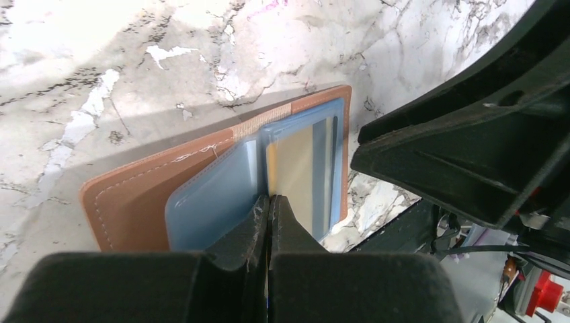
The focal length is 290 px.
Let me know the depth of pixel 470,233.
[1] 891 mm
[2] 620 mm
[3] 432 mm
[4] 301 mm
3
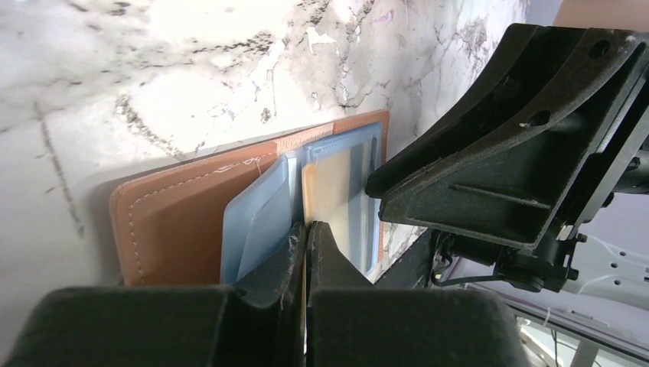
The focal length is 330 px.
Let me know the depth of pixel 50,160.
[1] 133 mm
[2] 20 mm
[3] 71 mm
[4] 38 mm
3
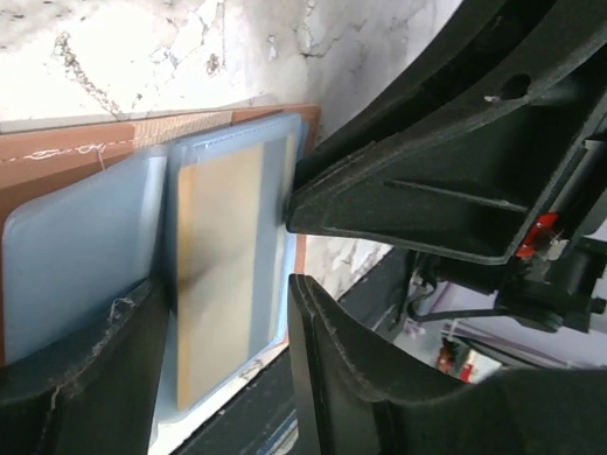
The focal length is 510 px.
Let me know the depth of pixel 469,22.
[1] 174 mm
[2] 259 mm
1
